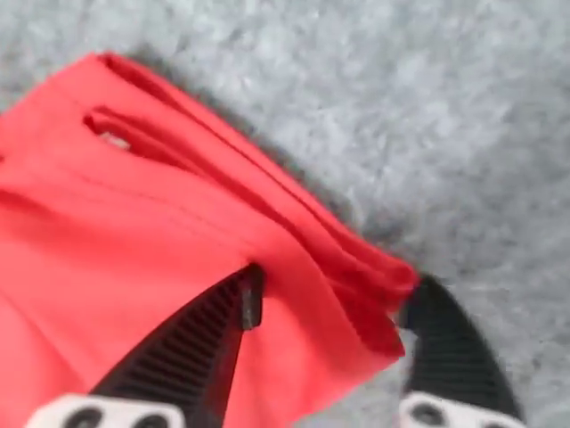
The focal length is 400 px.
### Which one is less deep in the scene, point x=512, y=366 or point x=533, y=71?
point x=533, y=71

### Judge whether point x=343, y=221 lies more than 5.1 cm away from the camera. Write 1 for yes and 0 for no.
1

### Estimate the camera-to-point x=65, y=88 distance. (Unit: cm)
Its depth is about 9.8 cm.

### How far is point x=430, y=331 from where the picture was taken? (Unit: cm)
It's roughly 9.6 cm from the lens.

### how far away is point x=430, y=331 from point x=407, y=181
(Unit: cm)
Just about 3.8 cm.

